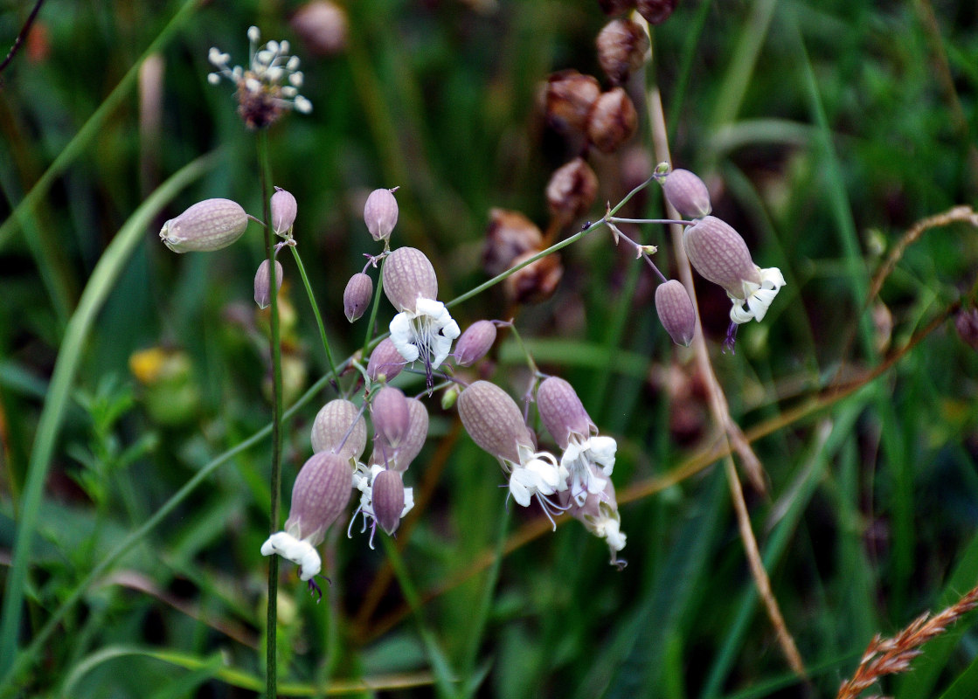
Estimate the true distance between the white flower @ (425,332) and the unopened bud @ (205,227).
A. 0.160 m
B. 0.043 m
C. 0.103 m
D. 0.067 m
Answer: B
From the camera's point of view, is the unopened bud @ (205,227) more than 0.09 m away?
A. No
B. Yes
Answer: B
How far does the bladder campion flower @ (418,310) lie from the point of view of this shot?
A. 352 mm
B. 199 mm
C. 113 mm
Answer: B
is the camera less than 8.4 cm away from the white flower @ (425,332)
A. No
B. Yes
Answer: A
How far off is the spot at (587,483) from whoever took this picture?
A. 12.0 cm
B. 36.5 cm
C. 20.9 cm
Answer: C
